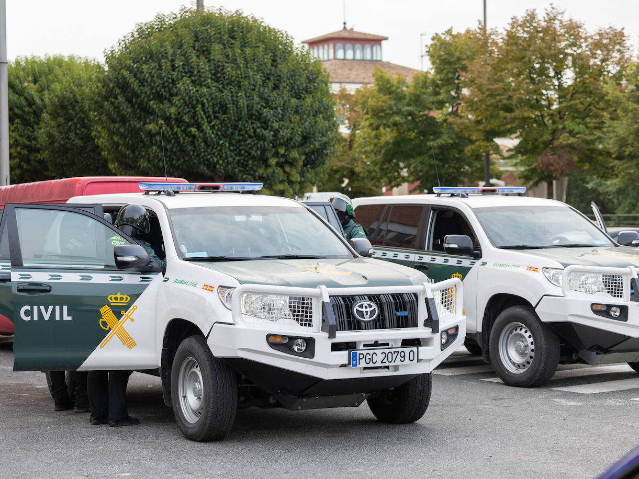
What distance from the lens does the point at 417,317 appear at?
6.43 m

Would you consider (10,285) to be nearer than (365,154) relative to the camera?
Yes

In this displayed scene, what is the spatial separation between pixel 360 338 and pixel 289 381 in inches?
23.7

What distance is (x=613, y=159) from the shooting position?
98.4ft

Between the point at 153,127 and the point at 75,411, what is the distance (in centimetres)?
1577

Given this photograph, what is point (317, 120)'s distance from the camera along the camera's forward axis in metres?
24.7

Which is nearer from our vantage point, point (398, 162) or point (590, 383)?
point (590, 383)

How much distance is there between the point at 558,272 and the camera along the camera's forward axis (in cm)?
878

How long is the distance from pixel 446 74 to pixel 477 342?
29239 mm

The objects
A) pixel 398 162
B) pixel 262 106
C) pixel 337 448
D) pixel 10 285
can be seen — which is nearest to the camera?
pixel 337 448

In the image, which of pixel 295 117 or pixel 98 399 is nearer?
pixel 98 399

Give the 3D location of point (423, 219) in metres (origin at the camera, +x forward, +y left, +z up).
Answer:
(10.74, -1.21, 0.24)

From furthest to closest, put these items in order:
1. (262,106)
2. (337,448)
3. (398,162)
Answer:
(398,162), (262,106), (337,448)

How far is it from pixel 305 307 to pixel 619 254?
4.32 meters

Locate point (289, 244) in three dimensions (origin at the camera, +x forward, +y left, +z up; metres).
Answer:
(7.50, 0.24, -0.04)

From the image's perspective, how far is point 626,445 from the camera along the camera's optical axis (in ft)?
21.2

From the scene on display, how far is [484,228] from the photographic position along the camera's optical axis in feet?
32.3

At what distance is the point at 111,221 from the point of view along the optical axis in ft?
25.2

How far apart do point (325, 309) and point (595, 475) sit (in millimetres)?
1988

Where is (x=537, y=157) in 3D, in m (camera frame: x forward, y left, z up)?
(31.01, -7.39, 2.79)

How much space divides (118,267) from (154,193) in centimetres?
144

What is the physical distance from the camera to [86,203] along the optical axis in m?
8.53

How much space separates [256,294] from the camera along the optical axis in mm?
6262
